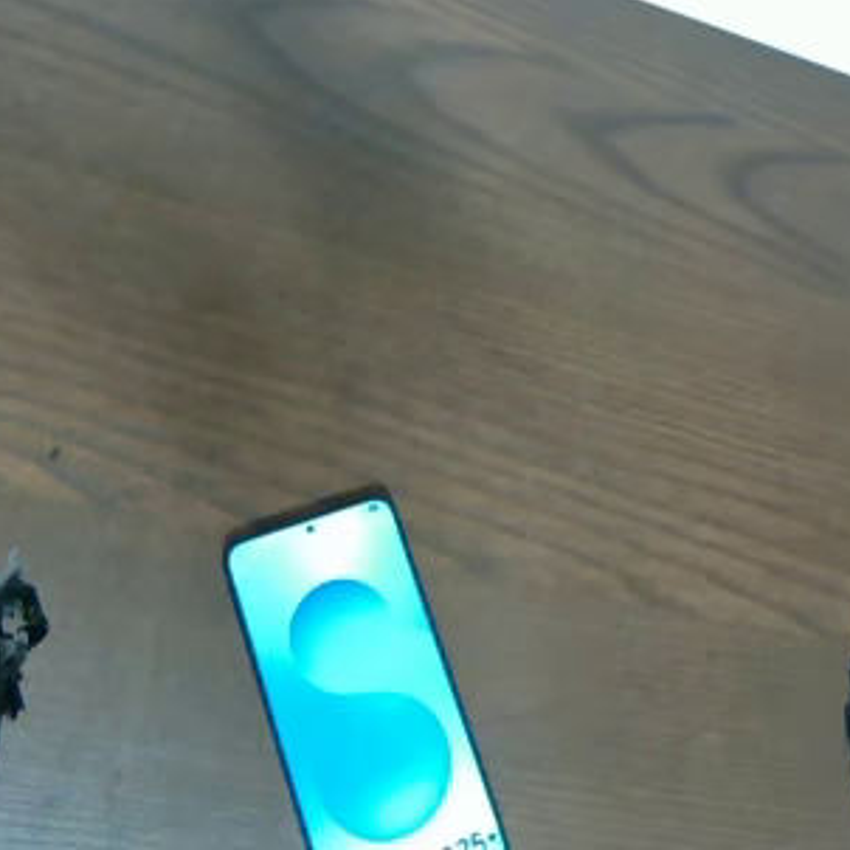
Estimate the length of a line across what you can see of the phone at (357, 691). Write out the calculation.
Actual size ≈ 7.5 cm
Edge pixels: (270, 721), (446, 662)
Size in the image = √((446 - 270)² + (721 - 662)²) = 186 px
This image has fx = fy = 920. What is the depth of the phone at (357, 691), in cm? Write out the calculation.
Depth = focal length × actual size / size in the image = 920 × 7.5 / 186 = 37.1 cm
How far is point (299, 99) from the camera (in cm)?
46.0
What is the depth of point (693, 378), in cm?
47.7
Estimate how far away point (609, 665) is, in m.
0.414
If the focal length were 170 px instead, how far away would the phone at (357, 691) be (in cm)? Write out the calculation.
Depth = focal length × actual size / size in the image = 170 × 7.5 / 186 = 6.9 cm
